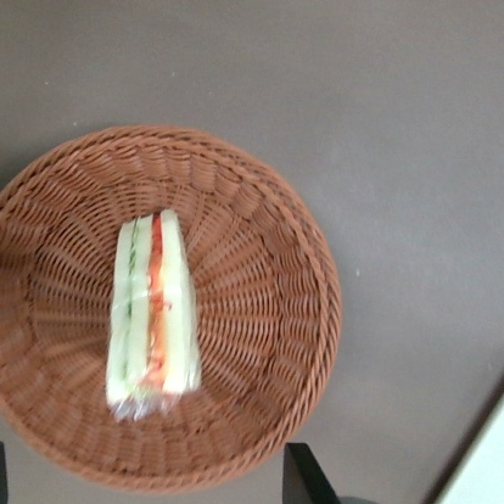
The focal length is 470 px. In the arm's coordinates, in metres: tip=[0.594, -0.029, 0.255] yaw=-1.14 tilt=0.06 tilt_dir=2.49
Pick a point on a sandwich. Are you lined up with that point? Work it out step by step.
Sandwich: at (150, 320)
Spot straight below the gripper: (176, 334)
Offset right in the picture ~ -0.018 m
Offset up in the picture ~ 0.007 m
Picture right, in the arm's axes = (cos(yaw), sin(yaw)) = (cos(-1.14), sin(-1.14)) = (0.418, -0.909)
Picture up, in the arm's axes = (-sin(yaw), cos(yaw)) = (0.909, 0.418)
Move = offset right * picture right + offset up * picture up = -0.018 * (0.418, -0.909) + 0.007 * (0.909, 0.418) = (-0.001, 0.019) m
Target = tip + move = (0.594, -0.029) + (-0.001, 0.019) = (0.593, -0.010) m
Distance to move = sqrt((-0.001)**2 + 0.019**2) = 0.019 m
Lined up (within 0.02 m)? 0.019 < 0.02, so yes
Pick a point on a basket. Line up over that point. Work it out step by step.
Basket: at (278, 401)
Spot straight below the gripper: (176, 334)
Offset right in the picture ~ 0.079 m
Offset up in the picture ~ -0.076 m
Picture right, in the arm's axes = (cos(yaw), sin(yaw)) = (cos(-1.14), sin(-1.14)) = (0.418, -0.909)
Picture up, in the arm's axes = (-sin(yaw), cos(yaw)) = (0.909, 0.418)
Move = offset right * picture right + offset up * picture up = 0.079 * (0.418, -0.909) + (-0.076) * (0.909, 0.418) = (-0.036, -0.104) m
Target = tip + move = (0.594, -0.029) + (-0.036, -0.104) = (0.558, -0.133) m
Distance to move = sqrt((-0.036)**2 + (-0.104)**2) = 0.110 m
Already lined up (within 0.02 m)? 0.110 >= 0.02, so no
